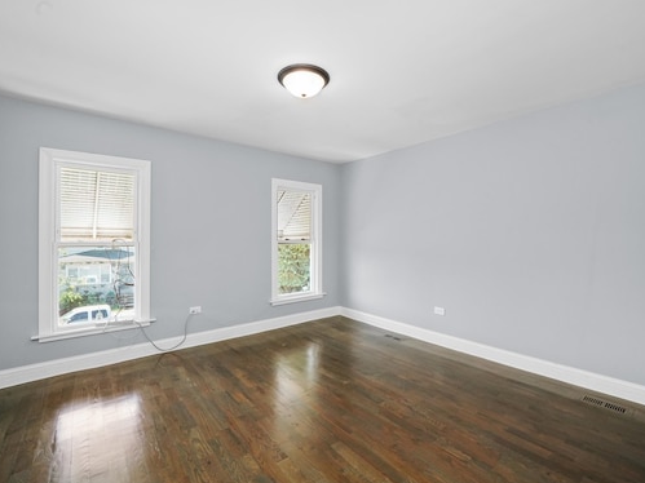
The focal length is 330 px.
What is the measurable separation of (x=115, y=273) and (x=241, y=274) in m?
1.48

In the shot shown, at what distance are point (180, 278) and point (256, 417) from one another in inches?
85.3

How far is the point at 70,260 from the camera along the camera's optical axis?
3.50 metres

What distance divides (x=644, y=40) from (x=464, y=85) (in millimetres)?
1140

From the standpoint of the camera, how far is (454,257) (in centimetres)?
412

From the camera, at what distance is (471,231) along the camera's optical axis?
12.9ft

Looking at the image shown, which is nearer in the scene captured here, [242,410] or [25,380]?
[242,410]

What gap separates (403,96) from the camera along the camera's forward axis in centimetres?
299

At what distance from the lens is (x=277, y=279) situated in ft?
16.6

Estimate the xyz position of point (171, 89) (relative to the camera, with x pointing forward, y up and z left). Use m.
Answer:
(2.93, 1.35, 1.33)

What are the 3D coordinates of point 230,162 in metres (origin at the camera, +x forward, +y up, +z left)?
(4.56, 1.10, 1.25)

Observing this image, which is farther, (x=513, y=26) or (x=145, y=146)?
(x=145, y=146)

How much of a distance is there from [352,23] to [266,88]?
1.12 m

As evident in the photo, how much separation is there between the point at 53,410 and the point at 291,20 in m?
3.42

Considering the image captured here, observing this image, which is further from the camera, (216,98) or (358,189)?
(358,189)

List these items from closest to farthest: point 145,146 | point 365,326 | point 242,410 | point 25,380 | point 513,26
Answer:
point 513,26, point 242,410, point 25,380, point 145,146, point 365,326

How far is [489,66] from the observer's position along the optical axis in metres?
2.44

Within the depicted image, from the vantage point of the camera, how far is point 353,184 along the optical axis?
18.2 ft

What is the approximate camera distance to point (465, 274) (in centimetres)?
400

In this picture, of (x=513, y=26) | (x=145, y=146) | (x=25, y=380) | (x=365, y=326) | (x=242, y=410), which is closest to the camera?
(x=513, y=26)

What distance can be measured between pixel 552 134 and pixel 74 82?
4391 millimetres

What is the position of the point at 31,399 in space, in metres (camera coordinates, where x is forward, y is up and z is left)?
(2.94, -1.34, 2.46)

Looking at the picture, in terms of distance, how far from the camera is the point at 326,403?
9.27 feet
